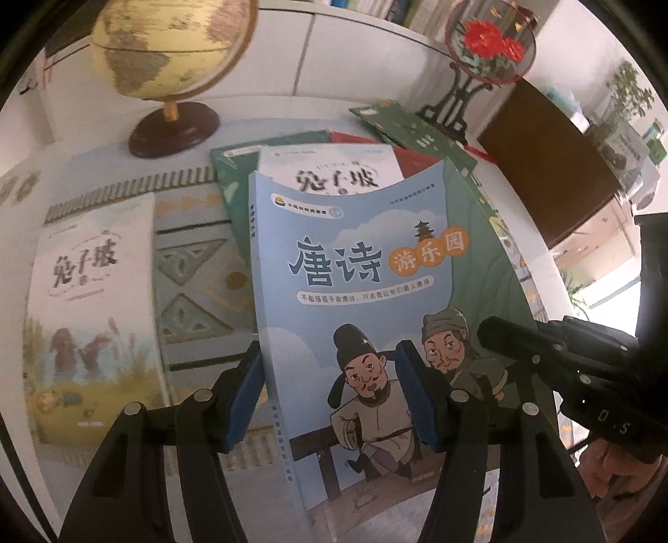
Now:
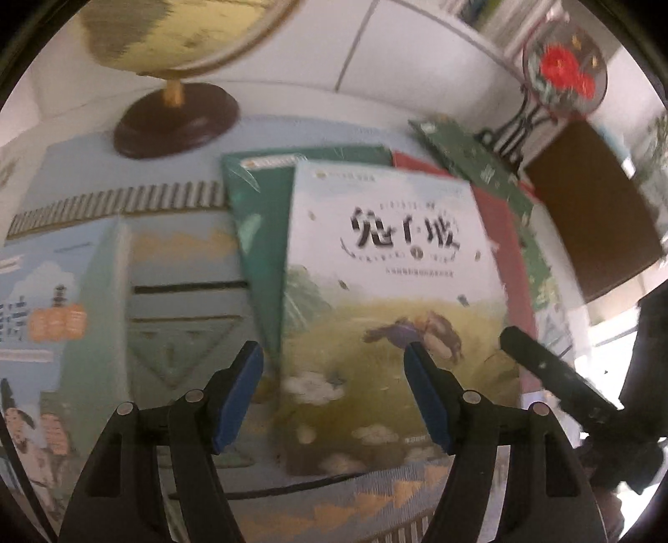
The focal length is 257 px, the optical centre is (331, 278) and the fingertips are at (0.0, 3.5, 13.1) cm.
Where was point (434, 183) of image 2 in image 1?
[360, 147]
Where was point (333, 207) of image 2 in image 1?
[284, 172]
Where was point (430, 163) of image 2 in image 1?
[364, 136]
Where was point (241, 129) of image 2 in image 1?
[221, 131]
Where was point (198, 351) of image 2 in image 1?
[199, 261]
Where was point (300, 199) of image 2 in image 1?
[263, 169]
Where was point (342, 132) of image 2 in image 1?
[295, 125]
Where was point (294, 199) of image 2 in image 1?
[258, 170]
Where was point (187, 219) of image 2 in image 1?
[190, 190]
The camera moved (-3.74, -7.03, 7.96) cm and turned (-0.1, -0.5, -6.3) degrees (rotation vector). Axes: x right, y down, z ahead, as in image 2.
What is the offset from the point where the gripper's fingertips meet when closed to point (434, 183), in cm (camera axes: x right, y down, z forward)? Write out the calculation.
In image 1: (360, 147)
Lens distortion: too large to triangulate
Depth: about 21.1 cm
Right of the camera: about 9.5 cm
Down from the camera: about -8.7 cm
Offset = (right, down, depth) - fingertips = (9.5, -8.7, 21.1) - (0.0, 3.5, 13.1) = (9.5, -12.2, 8.0) cm
Would closing now pinch that exact spot? no
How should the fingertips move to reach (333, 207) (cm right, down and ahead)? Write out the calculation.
In image 1: (284, 172)
Lens distortion: too large to triangulate
Depth: about 18.2 cm
Right of the camera = (x - centre x) * depth / focal length = (333 - 331) * 18.2 / 257 = 0.1 cm
Down from the camera = (y - centre y) * depth / focal length = (207 - 278) * 18.2 / 257 = -5.0 cm
Offset = (right, down, depth) - fingertips = (0.1, -5.0, 18.2) - (0.0, 3.5, 13.1) = (0.1, -8.5, 5.1) cm
Would closing now pinch that exact spot? no
